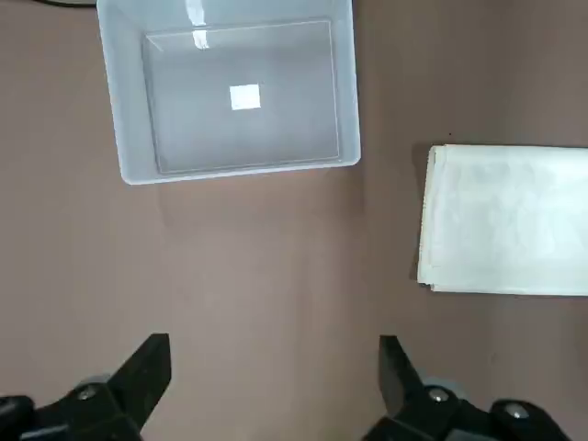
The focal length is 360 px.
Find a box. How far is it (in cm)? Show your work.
Position in the image: (240, 170)
Opposite edges: (109, 93), (356, 77)
Size in the image = √((356 − 109)² + (93 − 77)²) = 248 px
Real size ≈ 32.5 cm
Depth = focal length × real size ÷ size in the image = 360 × 32.5 ÷ 248 = 47.2 cm
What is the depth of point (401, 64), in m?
0.56
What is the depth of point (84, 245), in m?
0.59
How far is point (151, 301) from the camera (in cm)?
60.4
